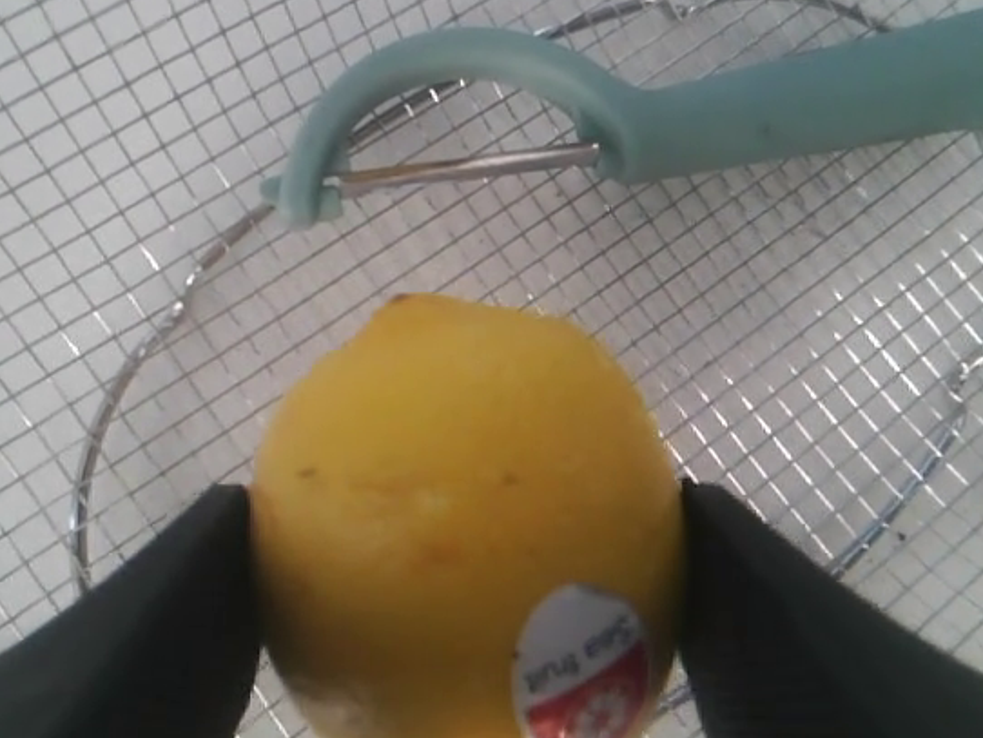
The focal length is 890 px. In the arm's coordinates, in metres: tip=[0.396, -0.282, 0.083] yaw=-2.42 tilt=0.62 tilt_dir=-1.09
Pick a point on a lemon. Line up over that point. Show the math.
Lemon: at (467, 530)
Where the gripper would land: (466, 548)
Gap right in the picture ≈ -0.004 m
Gap up in the picture ≈ 0.003 m
Picture right, in the arm's axes = (cos(yaw), sin(yaw)) = (cos(-2.42), sin(-2.42)) = (-0.751, -0.661)
Picture up, in the arm's axes = (-sin(yaw), cos(yaw)) = (0.661, -0.751)
Move = gap right × picture right + gap up × picture up = -0.004 × (-0.751, -0.661) + 0.003 × (0.661, -0.751) = (0.005, 0.000) m
New position = tip + move = (0.396, -0.282) + (0.005, 0.000) = (0.401, -0.282) m
Distance to move = √(0.005² + 0.000²) = 0.005 m
Lined up before the move (within 0.02 m)? 0.005 < 0.02, so yes
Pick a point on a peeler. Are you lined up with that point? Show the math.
Peeler: at (749, 107)
Where the gripper would land: (466, 548)
Gap right in the picture ≈ 0.059 m
Gap up in the picture ≈ 0.080 m
Picture right, in the arm's axes = (cos(yaw), sin(yaw)) = (cos(-2.42), sin(-2.42)) = (-0.751, -0.661)
Picture up, in the arm's axes = (-sin(yaw), cos(yaw)) = (0.661, -0.751)
Move = gap right × picture right + gap up × picture up = 0.059 × (-0.751, -0.661) + 0.080 × (0.661, -0.751) = (0.009, -0.099) m
New position = tip + move = (0.396, -0.282) + (0.009, -0.099) = (0.405, -0.381) m
Distance to move = √(0.009² + (-0.099)²) = 0.099 m
Lined up (within 0.02 m)? 0.099 ≥ 0.02, so no
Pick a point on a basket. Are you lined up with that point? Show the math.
Basket: at (24, 187)
Where the gripper would land: (466, 548)
Gap right in the picture ≈ -0.067 m
Gap up in the picture ≈ 0.055 m
Picture right, in the arm's axes = (cos(yaw), sin(yaw)) = (cos(-2.42), sin(-2.42)) = (-0.751, -0.661)
Picture up, in the arm's axes = (-sin(yaw), cos(yaw)) = (0.661, -0.751)
Move = gap right × picture right + gap up × picture up = -0.067 × (-0.751, -0.661) + 0.055 × (0.661, -0.751) = (0.087, 0.003) m
New position = tip + move = (0.396, -0.282) + (0.087, 0.003) = (0.483, -0.279) m
Distance to move = √(0.087² + 0.003²) = 0.087 m
Lined up (within 0.02 m)? 0.087 ≥ 0.02, so no
